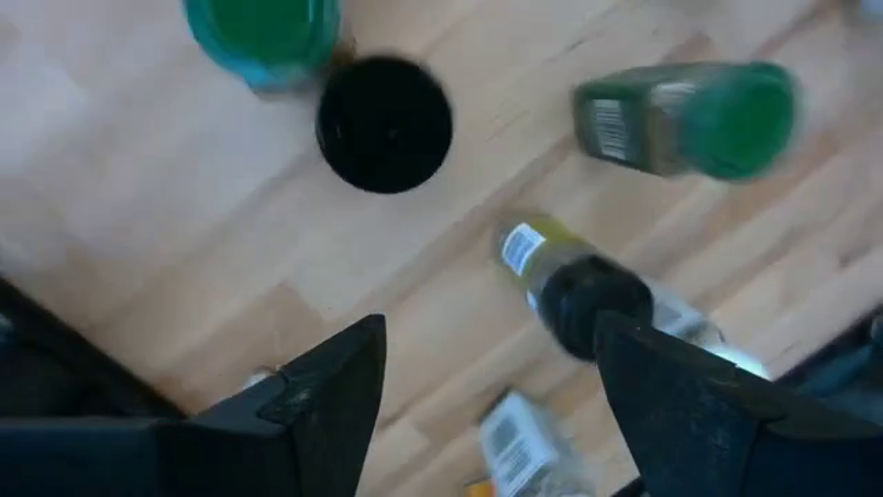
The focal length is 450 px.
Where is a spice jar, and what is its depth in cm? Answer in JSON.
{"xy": [676, 119], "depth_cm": 17.5}
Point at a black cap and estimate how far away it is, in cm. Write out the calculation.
Location: (384, 123)
Endpoints: (384, 55), (384, 192)
Size in the image = 192 - 55 = 137 px
Real size ~ 4.2 cm
Depth = focal length * real size / size in the image = 450 * 4.2 / 137 = 13.8 cm
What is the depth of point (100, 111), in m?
0.224
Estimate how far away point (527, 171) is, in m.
0.269
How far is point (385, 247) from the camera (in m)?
0.272
